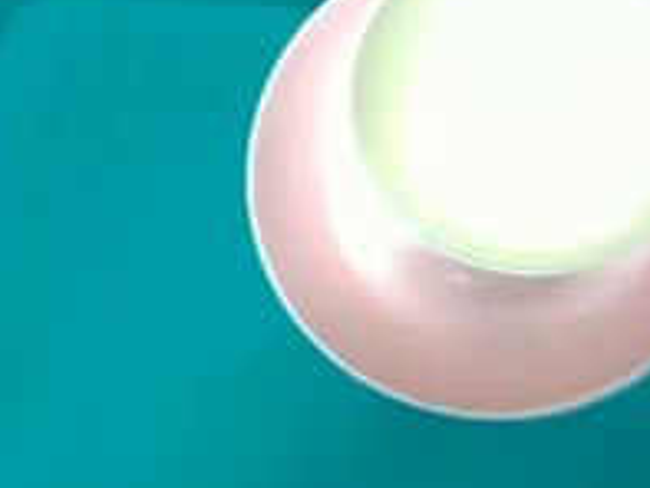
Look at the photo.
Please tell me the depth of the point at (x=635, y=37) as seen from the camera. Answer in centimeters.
The camera is 23.1 centimeters from the point at (x=635, y=37).
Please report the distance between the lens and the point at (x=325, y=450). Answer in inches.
Estimated at 13.2 inches.
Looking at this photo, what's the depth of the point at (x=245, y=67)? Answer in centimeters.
That's 34.2 centimeters.
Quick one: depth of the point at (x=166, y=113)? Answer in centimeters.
Approximately 34.8 centimeters.
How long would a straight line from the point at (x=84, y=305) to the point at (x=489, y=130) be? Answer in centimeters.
roughly 16.9 centimeters
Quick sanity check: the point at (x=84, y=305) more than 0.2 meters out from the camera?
yes
